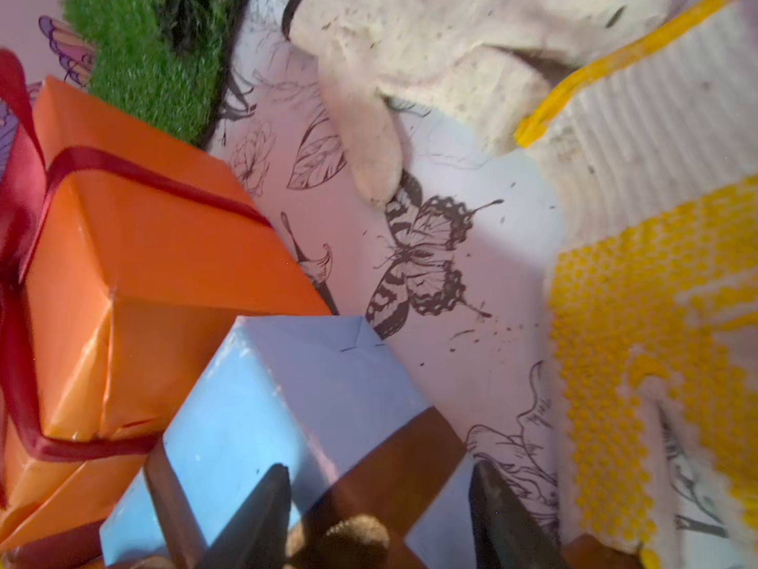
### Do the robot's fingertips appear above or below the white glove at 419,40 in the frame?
Below.

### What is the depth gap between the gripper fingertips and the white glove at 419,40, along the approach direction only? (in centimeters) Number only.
15.2

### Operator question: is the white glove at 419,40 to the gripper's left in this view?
No.

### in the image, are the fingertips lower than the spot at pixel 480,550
No.

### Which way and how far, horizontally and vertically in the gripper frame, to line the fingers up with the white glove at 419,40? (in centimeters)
2.0 to the right / 11.2 up

